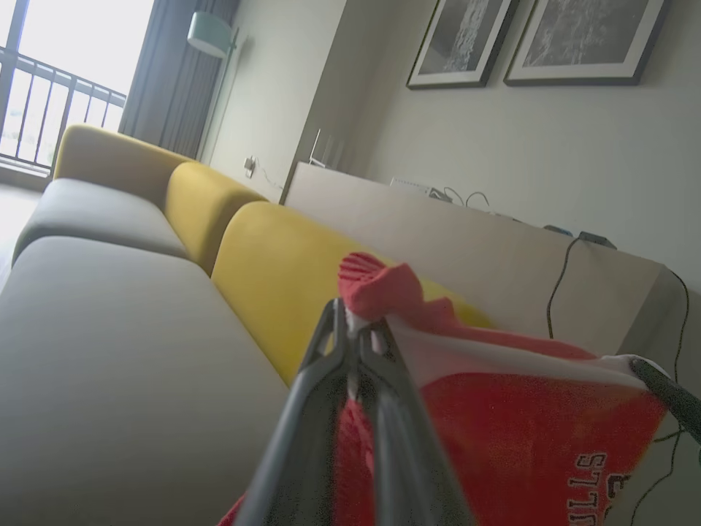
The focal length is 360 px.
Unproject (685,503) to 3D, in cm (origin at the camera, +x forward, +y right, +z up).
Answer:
(66.3, 68.2, -48.9)

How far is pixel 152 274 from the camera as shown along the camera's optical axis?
1.13 meters

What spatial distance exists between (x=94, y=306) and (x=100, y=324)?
8.8 centimetres

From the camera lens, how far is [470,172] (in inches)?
53.55

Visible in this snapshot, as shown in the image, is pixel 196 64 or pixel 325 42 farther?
pixel 196 64

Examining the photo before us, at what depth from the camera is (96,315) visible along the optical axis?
2.532 ft

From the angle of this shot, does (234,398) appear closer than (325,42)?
Yes

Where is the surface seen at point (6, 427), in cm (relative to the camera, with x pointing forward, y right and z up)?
(44.2, -45.6, -21.8)

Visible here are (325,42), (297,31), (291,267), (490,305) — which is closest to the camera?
(490,305)

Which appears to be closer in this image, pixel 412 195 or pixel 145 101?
pixel 412 195

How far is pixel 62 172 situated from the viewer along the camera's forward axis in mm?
2174

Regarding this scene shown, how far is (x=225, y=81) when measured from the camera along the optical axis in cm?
301.9

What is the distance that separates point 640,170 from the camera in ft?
3.12

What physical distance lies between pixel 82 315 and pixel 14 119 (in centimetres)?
314.6

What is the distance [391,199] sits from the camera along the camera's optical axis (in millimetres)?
1246

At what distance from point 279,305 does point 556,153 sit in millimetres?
981

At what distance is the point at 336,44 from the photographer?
176.4 centimetres

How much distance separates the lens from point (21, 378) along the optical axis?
1.743ft

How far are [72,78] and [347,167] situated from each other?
2.64m

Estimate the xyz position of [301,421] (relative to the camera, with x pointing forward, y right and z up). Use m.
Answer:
(0.064, -0.009, -0.029)

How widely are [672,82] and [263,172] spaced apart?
5.784 ft

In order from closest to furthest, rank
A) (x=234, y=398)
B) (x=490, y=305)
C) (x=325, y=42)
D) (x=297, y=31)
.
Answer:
(x=234, y=398) → (x=490, y=305) → (x=325, y=42) → (x=297, y=31)

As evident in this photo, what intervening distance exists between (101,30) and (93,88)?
0.46 m
